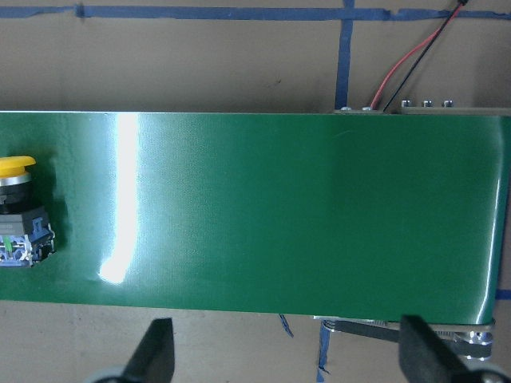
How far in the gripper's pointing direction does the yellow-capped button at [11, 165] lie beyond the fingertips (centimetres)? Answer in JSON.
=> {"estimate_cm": 11.2}
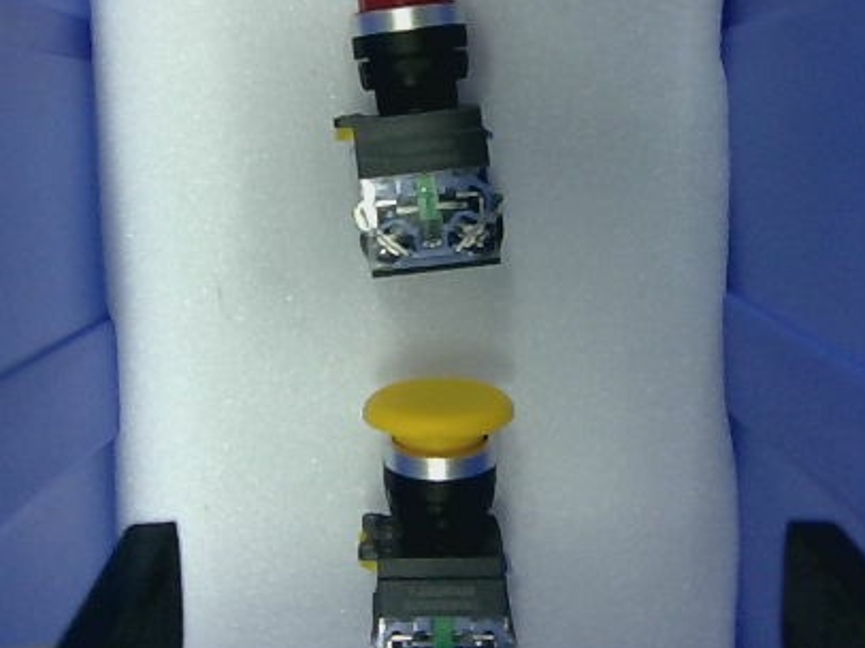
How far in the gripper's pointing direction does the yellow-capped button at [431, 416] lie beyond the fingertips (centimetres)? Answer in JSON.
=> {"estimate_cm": 8.8}
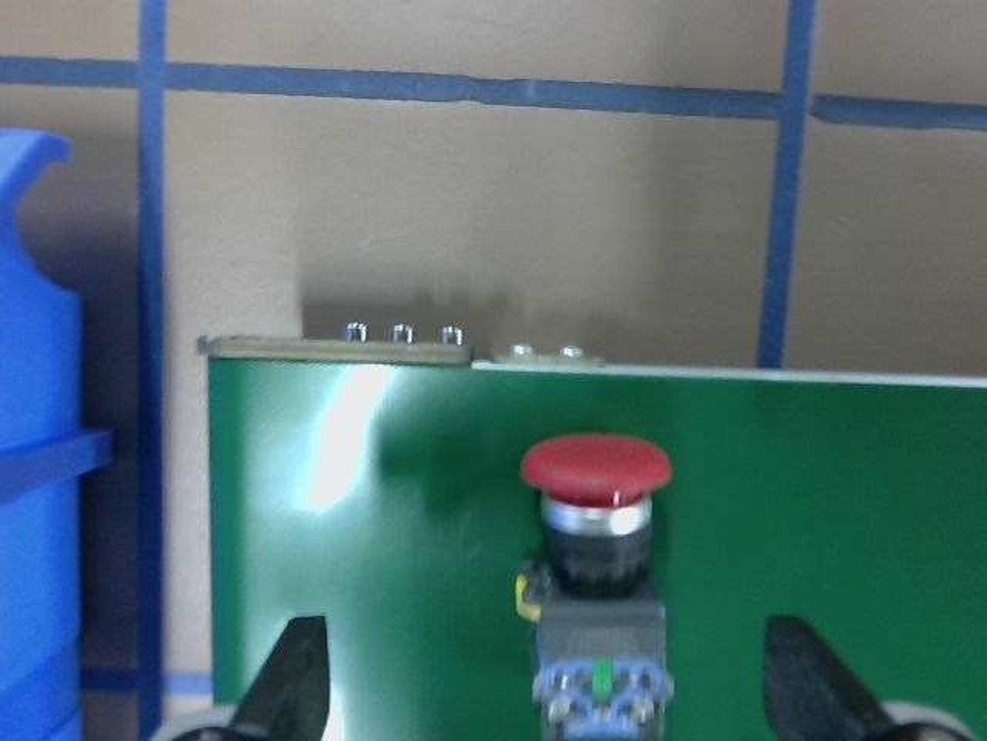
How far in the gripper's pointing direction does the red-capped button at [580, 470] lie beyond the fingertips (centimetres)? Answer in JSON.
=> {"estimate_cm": 4.7}
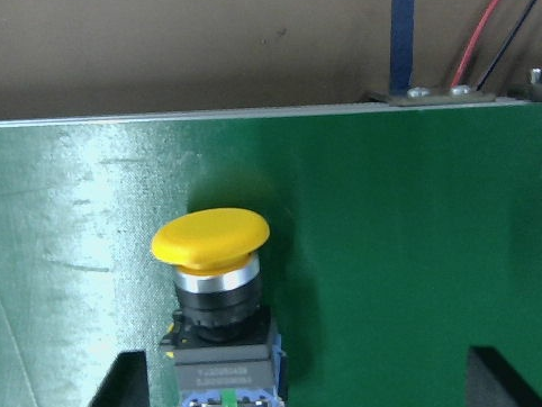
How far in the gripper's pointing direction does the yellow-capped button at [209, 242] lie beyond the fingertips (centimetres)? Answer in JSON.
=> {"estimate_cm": 1.3}
